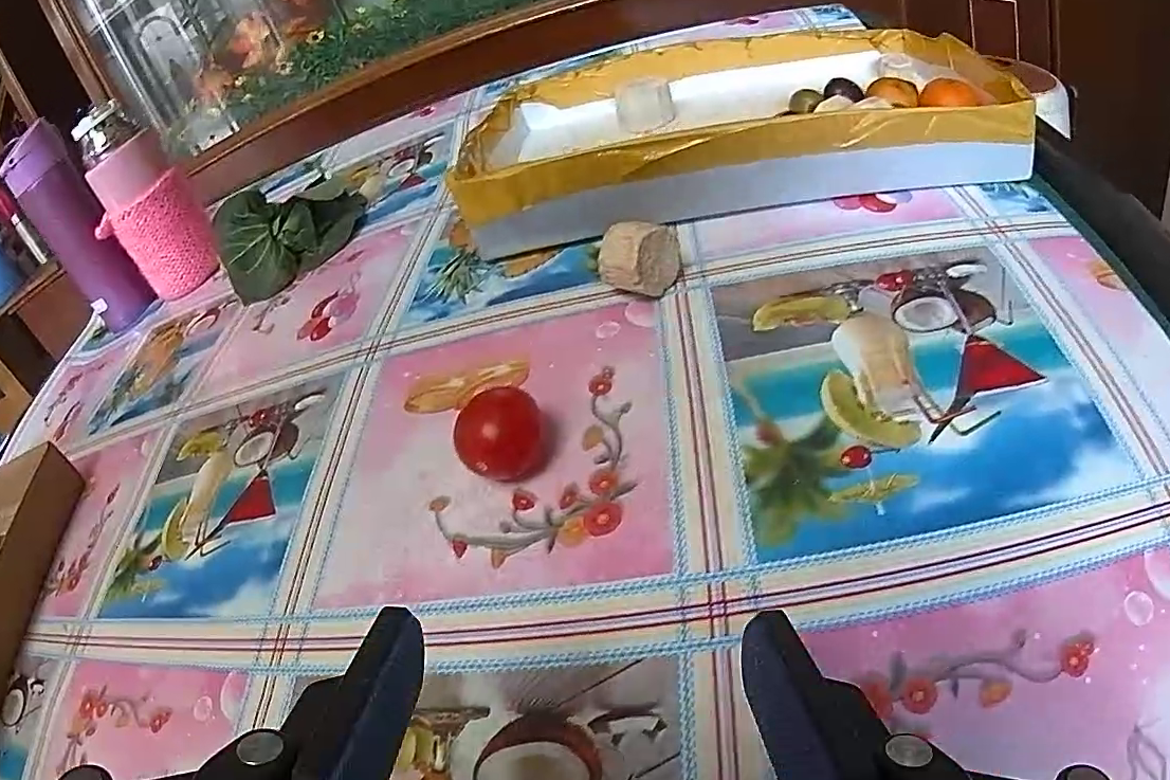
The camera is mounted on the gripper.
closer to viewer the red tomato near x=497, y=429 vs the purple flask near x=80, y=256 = red tomato
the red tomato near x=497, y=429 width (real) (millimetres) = 30
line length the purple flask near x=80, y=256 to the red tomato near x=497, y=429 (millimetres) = 525
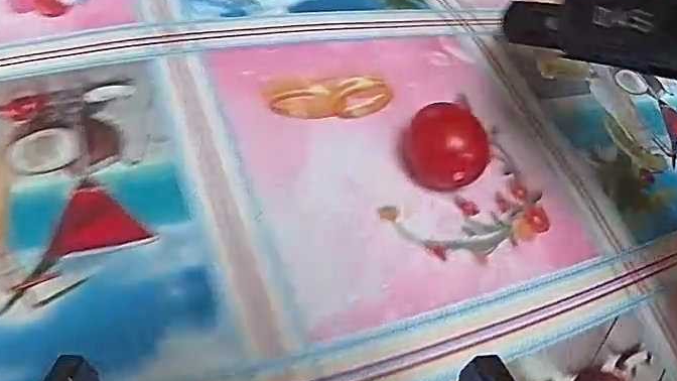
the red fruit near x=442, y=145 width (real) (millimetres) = 31
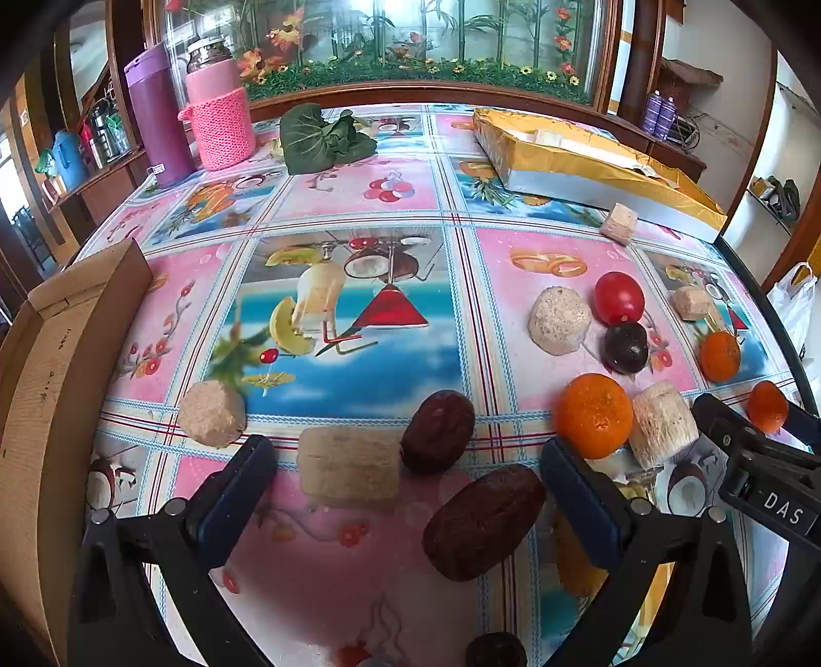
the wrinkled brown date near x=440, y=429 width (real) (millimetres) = 21
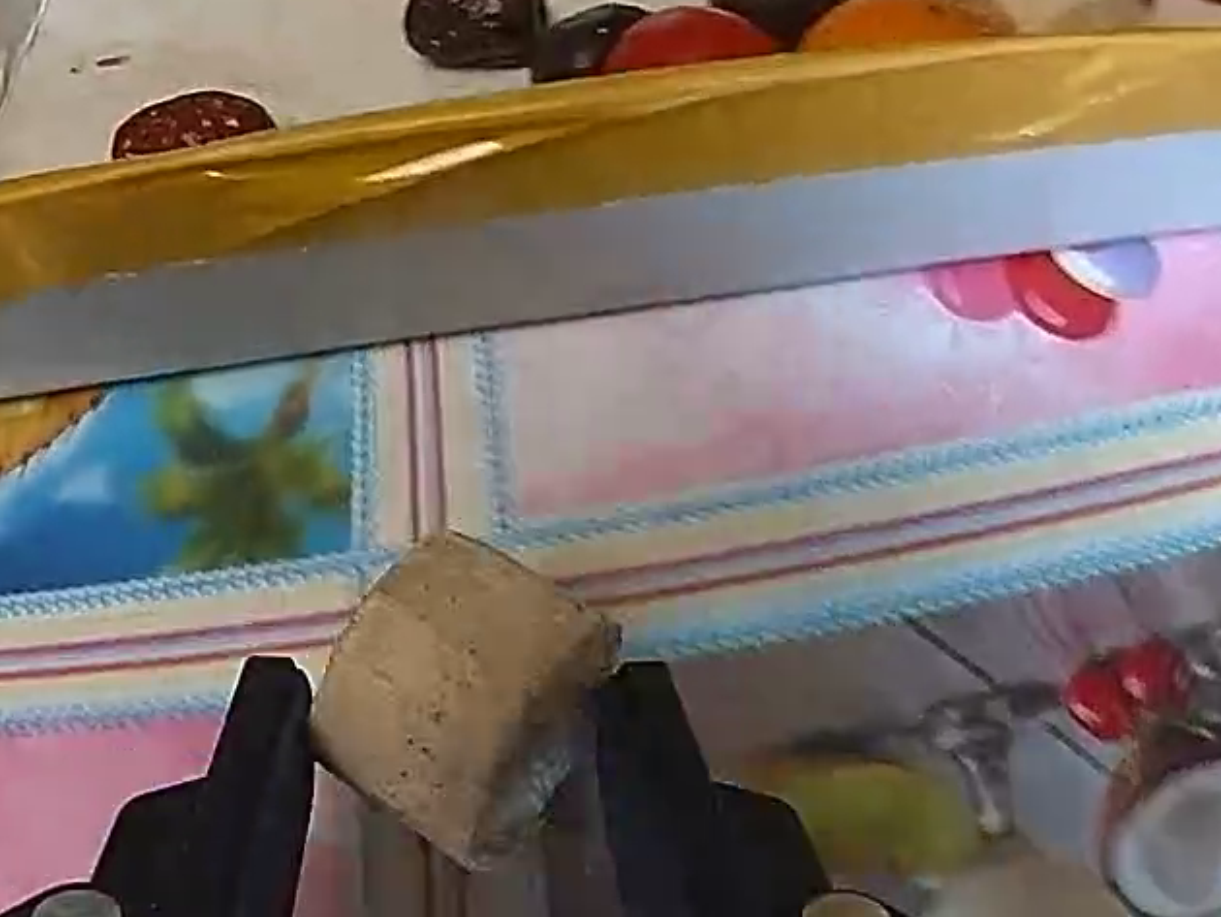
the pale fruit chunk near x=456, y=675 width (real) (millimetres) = 27
